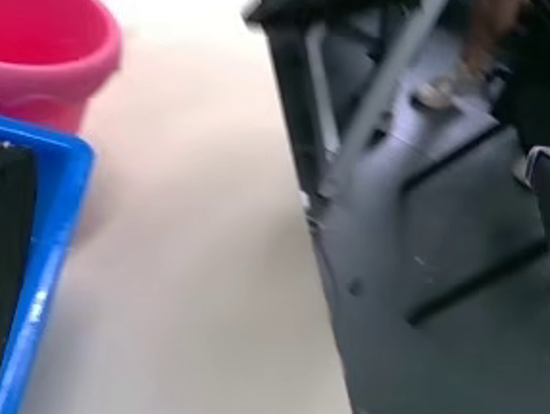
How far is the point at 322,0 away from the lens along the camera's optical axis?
35.7 centimetres

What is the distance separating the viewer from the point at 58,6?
359 millimetres

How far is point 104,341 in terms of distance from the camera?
0.315 meters

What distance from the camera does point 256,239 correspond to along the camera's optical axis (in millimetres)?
399

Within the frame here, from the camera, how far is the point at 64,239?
25.7cm

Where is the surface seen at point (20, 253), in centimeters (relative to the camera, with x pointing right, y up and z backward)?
(-3.1, -0.6, -9.3)

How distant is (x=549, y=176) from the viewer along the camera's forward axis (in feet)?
0.313

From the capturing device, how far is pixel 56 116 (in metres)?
0.326

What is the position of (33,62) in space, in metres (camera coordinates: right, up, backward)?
(-0.120, 0.071, -0.367)

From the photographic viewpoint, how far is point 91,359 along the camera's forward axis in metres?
0.305

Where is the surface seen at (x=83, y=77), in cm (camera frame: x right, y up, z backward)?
(-8.3, 5.6, -32.1)

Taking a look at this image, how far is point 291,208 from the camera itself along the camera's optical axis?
42.1cm
